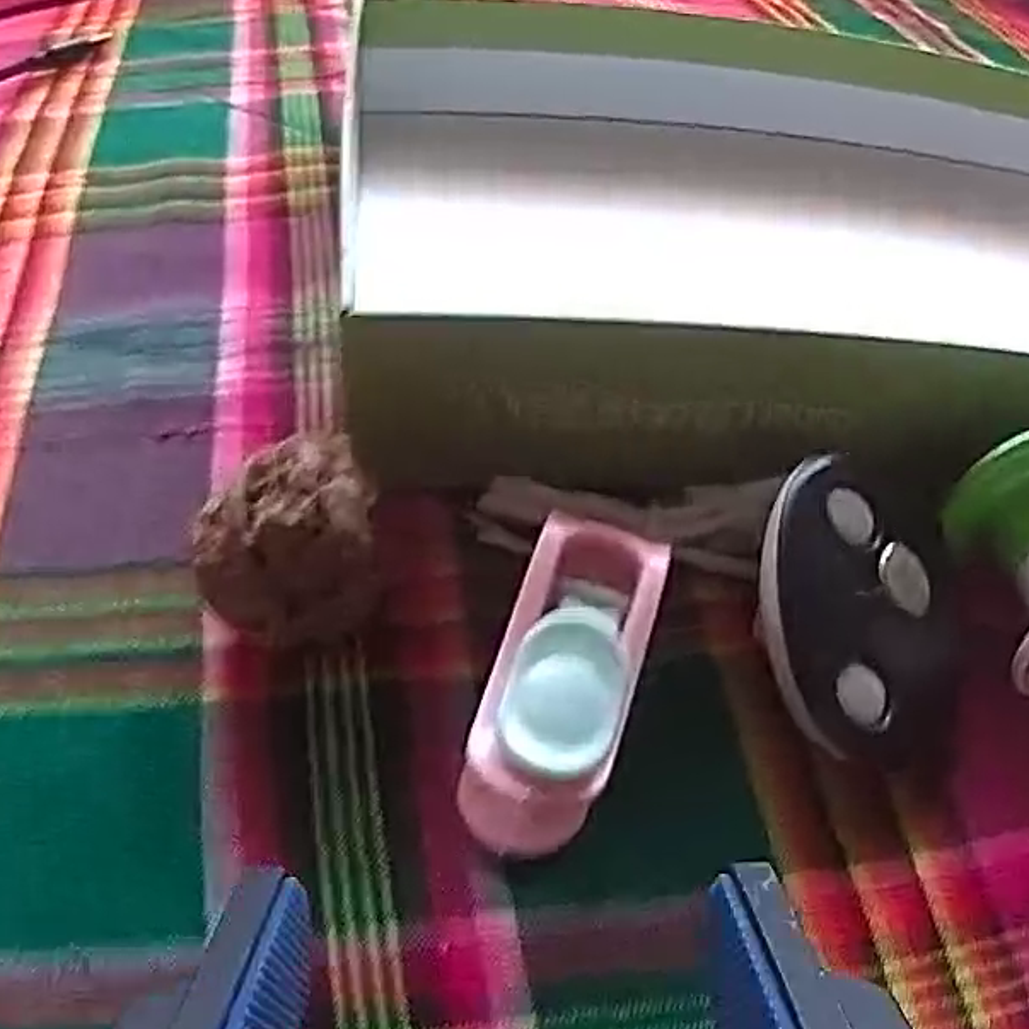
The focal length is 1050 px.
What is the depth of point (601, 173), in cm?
24.0
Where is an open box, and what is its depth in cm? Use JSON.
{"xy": [775, 284], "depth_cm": 21.8}
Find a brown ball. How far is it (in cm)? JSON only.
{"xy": [282, 538], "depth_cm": 13.2}
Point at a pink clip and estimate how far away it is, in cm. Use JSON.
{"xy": [563, 695], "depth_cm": 12.4}
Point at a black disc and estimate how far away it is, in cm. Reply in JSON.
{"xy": [854, 598], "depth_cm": 13.7}
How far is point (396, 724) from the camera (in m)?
0.14
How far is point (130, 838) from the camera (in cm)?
13.0
